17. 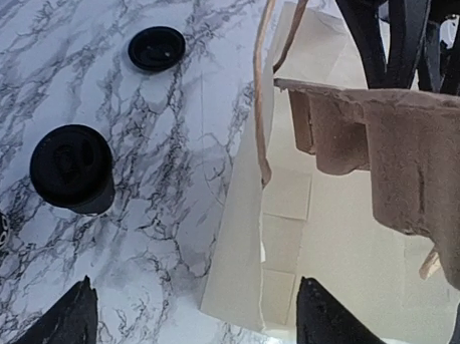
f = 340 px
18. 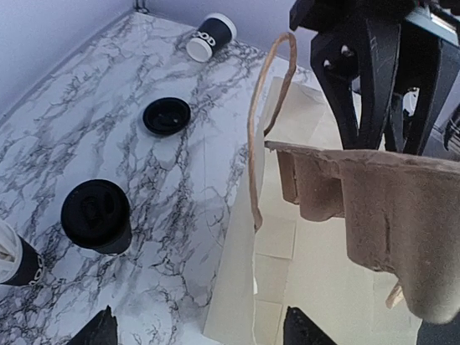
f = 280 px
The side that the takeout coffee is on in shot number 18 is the left.
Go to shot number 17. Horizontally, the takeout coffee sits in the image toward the left.
